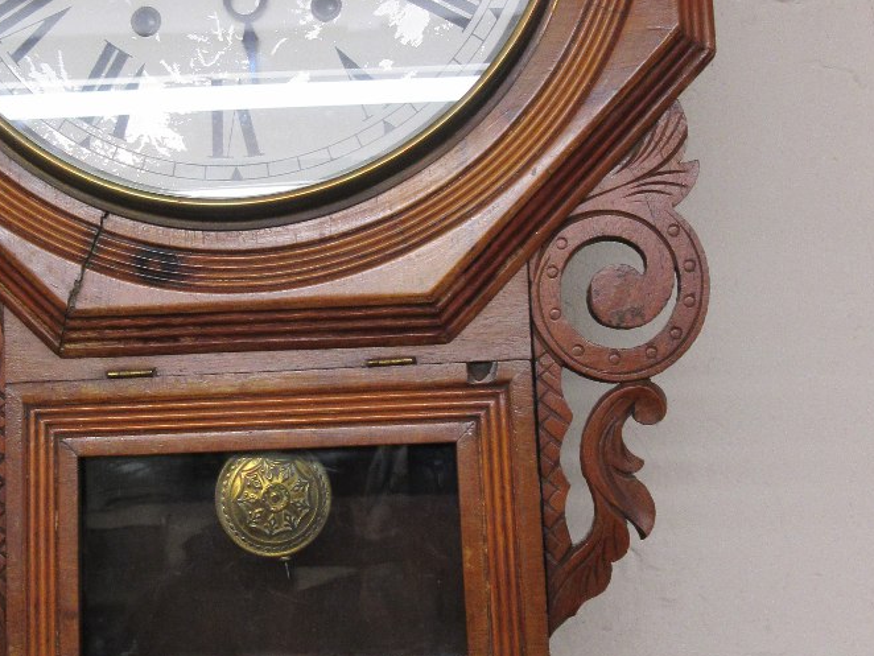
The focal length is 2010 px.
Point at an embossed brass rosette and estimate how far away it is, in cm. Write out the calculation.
Position in the image: (273, 502)
Opposite edges: (217, 502), (329, 500)
Apparent size = √((329 − 217)² + (502 − 500)²) = 112 px
Real size ≈ 5.1 cm
Distance = focal length × real size ÷ apparent size = 2010 × 5.1 ÷ 112 = 91.5 cm
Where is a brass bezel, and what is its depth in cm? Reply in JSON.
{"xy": [374, 168], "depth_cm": 90.7}
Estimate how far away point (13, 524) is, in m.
0.924
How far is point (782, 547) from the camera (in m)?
1.147
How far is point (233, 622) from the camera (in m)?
0.919
